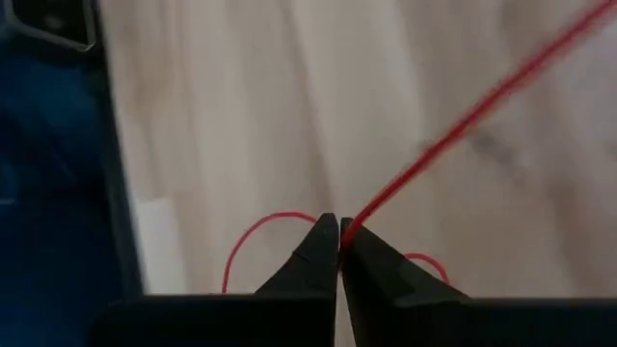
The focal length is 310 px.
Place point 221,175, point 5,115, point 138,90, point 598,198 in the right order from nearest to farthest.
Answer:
point 598,198 < point 221,175 < point 138,90 < point 5,115

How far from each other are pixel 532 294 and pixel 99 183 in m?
0.604

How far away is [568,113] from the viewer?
123mm

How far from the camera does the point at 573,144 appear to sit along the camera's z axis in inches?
4.81

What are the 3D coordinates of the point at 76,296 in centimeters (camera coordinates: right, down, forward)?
(-36.1, 18.8, 47.8)

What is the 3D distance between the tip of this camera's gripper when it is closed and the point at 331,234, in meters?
0.021

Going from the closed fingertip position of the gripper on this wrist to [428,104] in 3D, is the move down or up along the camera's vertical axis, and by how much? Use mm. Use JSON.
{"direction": "up", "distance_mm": 51}

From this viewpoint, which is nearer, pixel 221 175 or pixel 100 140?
pixel 221 175

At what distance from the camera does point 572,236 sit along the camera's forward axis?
0.123 metres

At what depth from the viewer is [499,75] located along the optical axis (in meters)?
0.131

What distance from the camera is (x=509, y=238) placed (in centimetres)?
13.0

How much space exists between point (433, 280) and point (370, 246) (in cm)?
1.9

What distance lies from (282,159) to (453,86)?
0.090 m

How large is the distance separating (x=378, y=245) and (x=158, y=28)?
0.664ft

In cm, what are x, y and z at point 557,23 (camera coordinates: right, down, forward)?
(9.9, -6.1, 12.4)

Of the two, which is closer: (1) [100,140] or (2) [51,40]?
(2) [51,40]

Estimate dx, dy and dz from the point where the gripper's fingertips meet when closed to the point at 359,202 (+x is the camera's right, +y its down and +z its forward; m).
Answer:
(0.014, -0.005, 0.045)

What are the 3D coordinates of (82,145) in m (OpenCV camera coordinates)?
(-0.349, -0.046, 0.475)

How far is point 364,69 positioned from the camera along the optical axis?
0.500ft

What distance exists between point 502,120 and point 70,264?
60.3 centimetres

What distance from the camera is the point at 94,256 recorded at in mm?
509

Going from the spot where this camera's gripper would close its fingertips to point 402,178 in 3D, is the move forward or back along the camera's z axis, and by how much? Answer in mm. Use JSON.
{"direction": "forward", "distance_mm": 37}

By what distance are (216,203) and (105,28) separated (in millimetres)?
154

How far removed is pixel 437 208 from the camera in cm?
14.1

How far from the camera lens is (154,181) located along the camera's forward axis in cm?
20.5

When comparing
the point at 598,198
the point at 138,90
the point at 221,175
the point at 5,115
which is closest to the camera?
the point at 598,198

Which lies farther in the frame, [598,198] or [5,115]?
[5,115]
